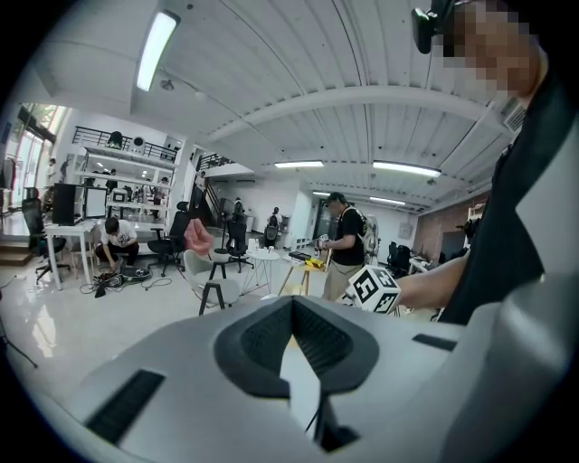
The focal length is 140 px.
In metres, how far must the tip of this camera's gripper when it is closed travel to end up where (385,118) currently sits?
2.463

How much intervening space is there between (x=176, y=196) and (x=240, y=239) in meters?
1.732

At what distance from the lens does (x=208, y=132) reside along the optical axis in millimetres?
2486

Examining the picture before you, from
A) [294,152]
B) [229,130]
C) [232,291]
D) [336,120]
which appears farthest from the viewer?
[294,152]

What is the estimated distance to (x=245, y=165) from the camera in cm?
398.3

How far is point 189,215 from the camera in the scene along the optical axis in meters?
2.083

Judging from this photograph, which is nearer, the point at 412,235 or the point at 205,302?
the point at 205,302

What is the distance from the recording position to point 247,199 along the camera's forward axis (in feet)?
18.654

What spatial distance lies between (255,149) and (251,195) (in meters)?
2.540

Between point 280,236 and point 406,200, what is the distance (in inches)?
190.70

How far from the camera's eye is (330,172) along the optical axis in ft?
12.560

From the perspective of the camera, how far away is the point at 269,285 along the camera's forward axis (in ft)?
7.628

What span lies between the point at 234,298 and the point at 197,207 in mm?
5793

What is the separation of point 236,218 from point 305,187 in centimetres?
345.4

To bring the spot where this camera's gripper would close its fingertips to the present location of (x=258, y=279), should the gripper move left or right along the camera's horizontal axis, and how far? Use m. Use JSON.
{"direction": "left", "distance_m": 0.612}

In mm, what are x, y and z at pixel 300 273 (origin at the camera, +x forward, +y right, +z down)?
(3069, 239, 1023)

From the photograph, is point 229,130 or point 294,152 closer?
point 229,130

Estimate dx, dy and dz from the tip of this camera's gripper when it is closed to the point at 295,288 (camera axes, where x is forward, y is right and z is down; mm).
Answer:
(2013, 72, 919)

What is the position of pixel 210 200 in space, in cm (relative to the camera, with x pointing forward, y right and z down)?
(597.8, -386.2, -141.0)

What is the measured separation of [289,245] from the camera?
17.031 feet

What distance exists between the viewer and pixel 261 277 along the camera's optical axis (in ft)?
8.497

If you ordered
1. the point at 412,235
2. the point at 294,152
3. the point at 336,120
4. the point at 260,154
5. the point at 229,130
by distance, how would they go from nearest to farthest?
1. the point at 336,120
2. the point at 229,130
3. the point at 294,152
4. the point at 260,154
5. the point at 412,235

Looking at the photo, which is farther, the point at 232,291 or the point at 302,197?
the point at 302,197

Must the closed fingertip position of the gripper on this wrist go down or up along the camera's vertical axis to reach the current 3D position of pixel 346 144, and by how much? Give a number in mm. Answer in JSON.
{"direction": "up", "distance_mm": 1734}

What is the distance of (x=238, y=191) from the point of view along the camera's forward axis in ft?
19.144

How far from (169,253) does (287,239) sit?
12.568ft

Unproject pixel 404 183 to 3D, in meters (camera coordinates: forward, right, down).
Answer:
(3.091, 3.228, -1.312)
